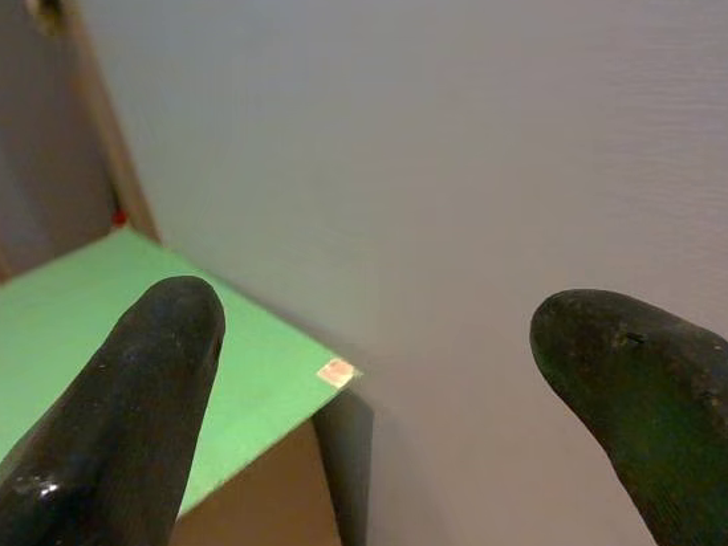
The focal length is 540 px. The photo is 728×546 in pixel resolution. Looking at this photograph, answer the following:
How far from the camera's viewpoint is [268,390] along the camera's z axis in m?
0.459

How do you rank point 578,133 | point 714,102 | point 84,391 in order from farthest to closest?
point 578,133 > point 714,102 > point 84,391

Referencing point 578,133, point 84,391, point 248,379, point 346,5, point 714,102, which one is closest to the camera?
point 84,391

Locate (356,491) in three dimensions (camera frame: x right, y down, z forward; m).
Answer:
(-0.011, 0.269, 0.654)

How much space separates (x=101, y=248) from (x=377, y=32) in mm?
595

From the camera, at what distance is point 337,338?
1.734ft

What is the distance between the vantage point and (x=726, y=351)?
0.072m

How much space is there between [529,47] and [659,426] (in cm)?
25.4

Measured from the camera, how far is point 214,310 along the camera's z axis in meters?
0.096

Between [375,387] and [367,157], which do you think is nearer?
[367,157]

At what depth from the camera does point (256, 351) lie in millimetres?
504

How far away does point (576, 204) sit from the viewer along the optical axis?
30.4 cm

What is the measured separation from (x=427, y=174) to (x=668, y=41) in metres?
0.159

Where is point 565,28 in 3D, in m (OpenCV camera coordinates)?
(0.098, -0.119, 0.267)

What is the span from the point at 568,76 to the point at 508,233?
0.102m

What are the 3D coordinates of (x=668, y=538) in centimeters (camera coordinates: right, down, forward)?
(4.2, 3.6, 7.4)

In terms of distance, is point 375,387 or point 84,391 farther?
point 375,387

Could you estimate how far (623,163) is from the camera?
0.910 feet

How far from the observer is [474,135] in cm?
32.9

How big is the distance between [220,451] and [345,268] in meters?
0.181

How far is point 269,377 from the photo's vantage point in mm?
473

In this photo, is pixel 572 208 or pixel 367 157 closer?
pixel 572 208
